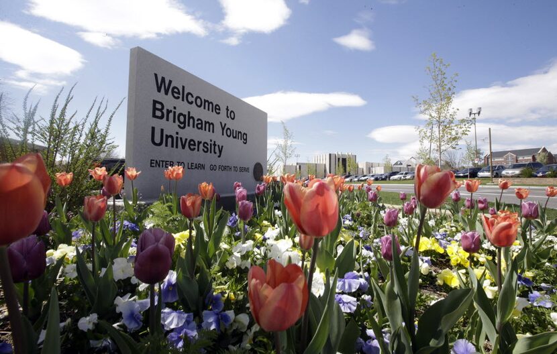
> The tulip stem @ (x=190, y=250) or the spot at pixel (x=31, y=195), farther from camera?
The tulip stem @ (x=190, y=250).
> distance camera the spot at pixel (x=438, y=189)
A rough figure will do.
74 cm.
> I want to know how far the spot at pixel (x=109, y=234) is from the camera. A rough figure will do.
114 cm.
